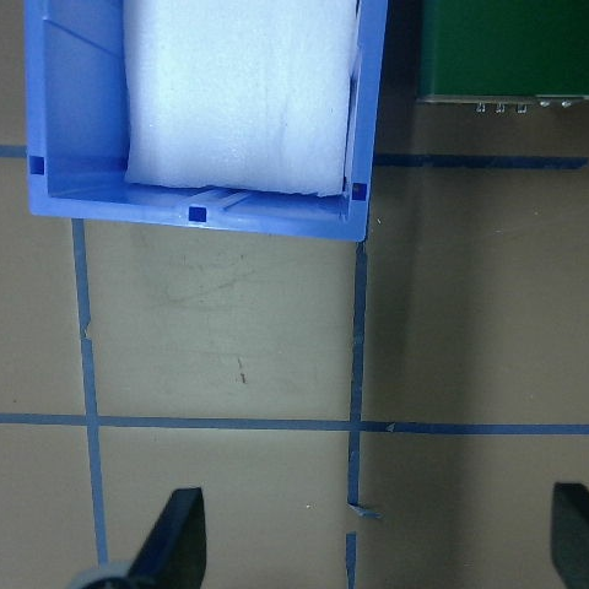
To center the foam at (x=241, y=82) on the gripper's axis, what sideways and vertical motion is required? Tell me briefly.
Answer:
Move 8.0 centimetres to the left and 18.5 centimetres up.
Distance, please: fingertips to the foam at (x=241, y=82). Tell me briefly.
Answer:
The fingertips are 34.6 centimetres from the foam at (x=241, y=82).
